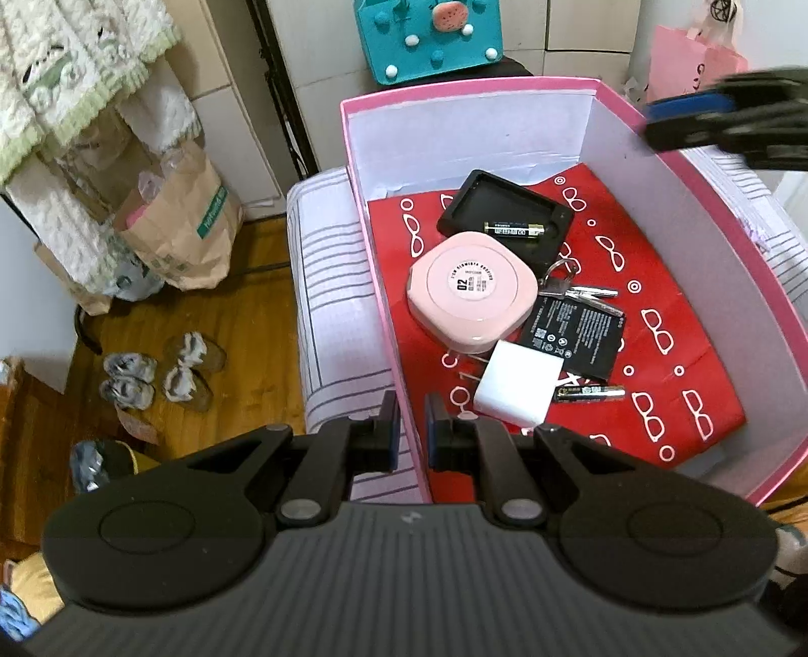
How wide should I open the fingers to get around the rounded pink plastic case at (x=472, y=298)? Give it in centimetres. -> roughly 7 centimetres
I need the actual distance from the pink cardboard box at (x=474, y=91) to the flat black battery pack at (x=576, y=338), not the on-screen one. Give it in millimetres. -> roughly 184 millimetres
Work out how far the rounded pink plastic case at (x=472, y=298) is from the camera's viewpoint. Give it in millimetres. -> roughly 224 millimetres
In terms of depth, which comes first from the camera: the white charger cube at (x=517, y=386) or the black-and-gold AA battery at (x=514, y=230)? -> the white charger cube
